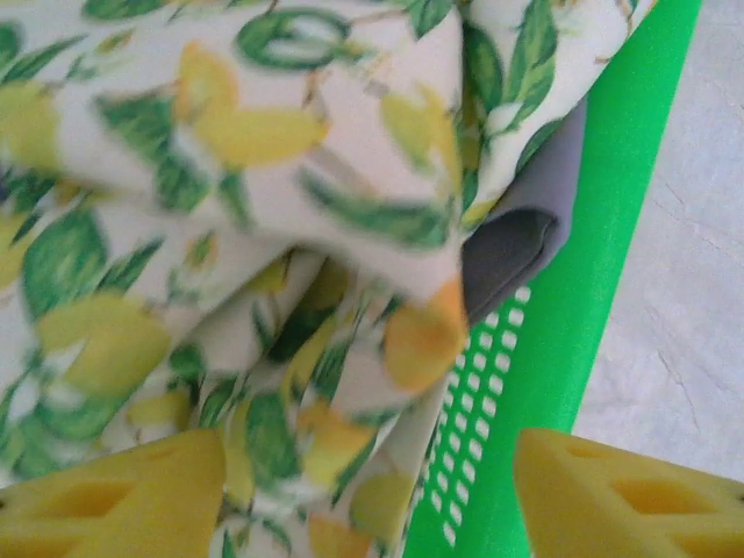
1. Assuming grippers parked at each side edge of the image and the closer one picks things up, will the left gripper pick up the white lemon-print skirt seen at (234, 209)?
yes
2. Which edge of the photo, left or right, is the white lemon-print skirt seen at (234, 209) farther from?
right
